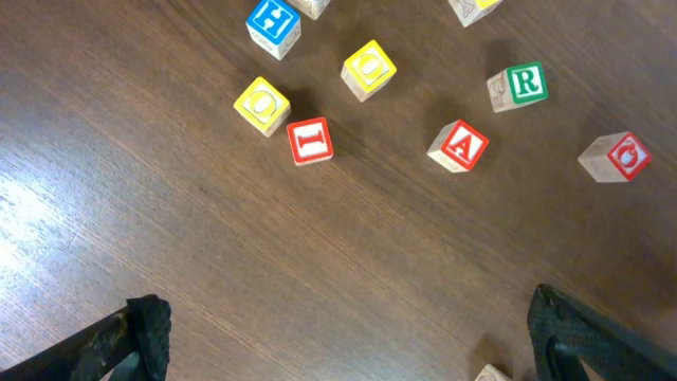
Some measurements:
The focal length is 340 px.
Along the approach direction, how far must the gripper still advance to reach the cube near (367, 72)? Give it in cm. Approx. 20.4 cm.
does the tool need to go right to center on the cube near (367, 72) Yes.
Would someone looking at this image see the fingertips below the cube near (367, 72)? Yes.
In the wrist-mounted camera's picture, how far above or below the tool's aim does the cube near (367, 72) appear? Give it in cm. Up: 3.8 cm.
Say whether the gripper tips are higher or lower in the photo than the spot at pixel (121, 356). Higher.
